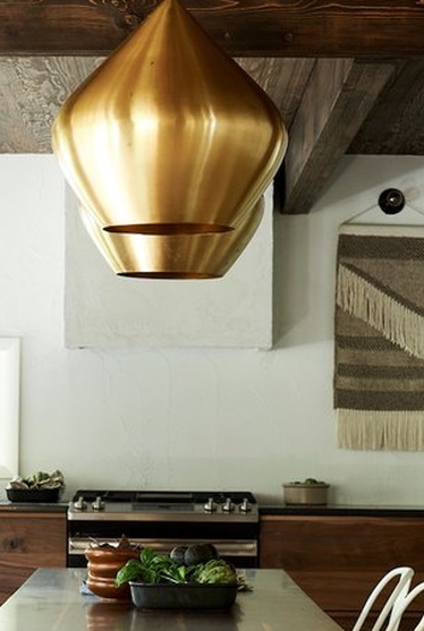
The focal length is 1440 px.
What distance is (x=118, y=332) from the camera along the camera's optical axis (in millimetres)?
6356

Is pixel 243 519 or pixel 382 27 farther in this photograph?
pixel 243 519

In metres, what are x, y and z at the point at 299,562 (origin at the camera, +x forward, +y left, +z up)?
(6.02, -0.37, -1.04)

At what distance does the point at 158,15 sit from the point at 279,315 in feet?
13.7

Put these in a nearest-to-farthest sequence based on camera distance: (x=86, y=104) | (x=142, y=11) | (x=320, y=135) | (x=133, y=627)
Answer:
(x=86, y=104)
(x=133, y=627)
(x=142, y=11)
(x=320, y=135)

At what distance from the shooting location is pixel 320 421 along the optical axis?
665cm

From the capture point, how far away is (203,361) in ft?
21.8

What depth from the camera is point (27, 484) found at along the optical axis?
20.6 feet

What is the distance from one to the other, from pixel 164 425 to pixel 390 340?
1112mm

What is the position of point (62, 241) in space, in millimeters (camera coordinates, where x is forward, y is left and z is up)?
(6669, 688, 339)

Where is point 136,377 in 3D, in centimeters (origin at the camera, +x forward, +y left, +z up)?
(664, 35, -29)

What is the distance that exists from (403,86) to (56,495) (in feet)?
7.62

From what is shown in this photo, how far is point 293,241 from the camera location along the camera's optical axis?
6.73m

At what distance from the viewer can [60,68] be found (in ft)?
17.0

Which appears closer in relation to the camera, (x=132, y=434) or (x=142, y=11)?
(x=142, y=11)

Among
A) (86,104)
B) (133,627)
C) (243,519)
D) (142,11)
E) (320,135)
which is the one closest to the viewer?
(86,104)

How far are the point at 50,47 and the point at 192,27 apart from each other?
1.57 metres

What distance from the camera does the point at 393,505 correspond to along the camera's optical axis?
6625 mm

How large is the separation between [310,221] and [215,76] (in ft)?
13.9

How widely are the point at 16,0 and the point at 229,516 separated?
268cm

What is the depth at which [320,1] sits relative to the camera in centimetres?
403

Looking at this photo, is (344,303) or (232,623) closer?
(232,623)

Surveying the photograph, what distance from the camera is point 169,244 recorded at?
2759mm
